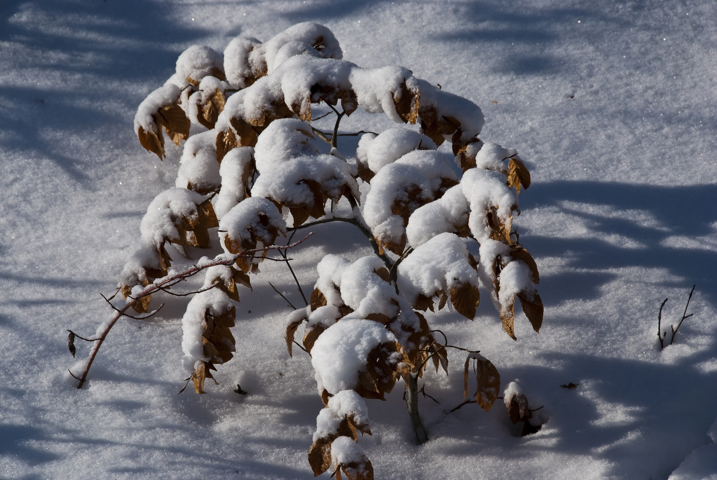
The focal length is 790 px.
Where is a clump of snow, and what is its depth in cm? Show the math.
Pixel: (298, 166)
Edges: (257, 146), (358, 196)
Size in pixels = √((358 − 257)² + (196 − 146)²) = 113 px
Actual size ≈ 12.5 cm
Depth = focal length × actual size / size in pixels = 790 × 12.5 / 113 = 87.4 cm
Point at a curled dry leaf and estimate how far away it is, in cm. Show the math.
Pixel: (482, 381)
Edges: (476, 353), (490, 409)
Size in pixels = √((490 − 476)² + (409 − 353)²) = 58 px
Actual size ≈ 6.6 cm
Depth = focal length × actual size / size in pixels = 790 × 6.6 / 58 = 89.9 cm
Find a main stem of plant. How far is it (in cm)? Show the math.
Pixel: (414, 408)
Edges: (410, 372), (421, 444)
Size in pixels = √((421 − 410)² + (444 − 372)²) = 73 px
Actual size ≈ 8.8 cm
Depth = focal length × actual size / size in pixels = 790 × 8.8 / 73 = 95.2 cm
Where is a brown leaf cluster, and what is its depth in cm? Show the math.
Pixel: (184, 237)
Edges: (133, 309), (211, 206)
Size in pixels = √((211 − 133)² + (309 − 206)²) = 129 px
Actual size ≈ 16.7 cm
Depth = focal length × actual size / size in pixels = 790 × 16.7 / 129 = 102.3 cm
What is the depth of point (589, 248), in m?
1.178
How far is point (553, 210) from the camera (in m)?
1.248
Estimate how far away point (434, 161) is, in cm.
90.2
